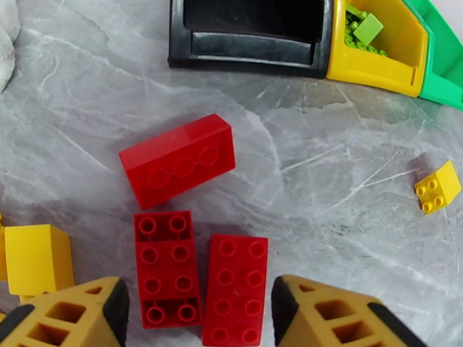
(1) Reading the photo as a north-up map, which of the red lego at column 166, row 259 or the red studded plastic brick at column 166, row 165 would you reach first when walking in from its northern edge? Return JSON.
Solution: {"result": "the red studded plastic brick"}
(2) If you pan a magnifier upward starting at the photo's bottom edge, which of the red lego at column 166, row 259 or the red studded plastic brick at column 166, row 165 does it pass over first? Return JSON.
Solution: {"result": "the red lego"}
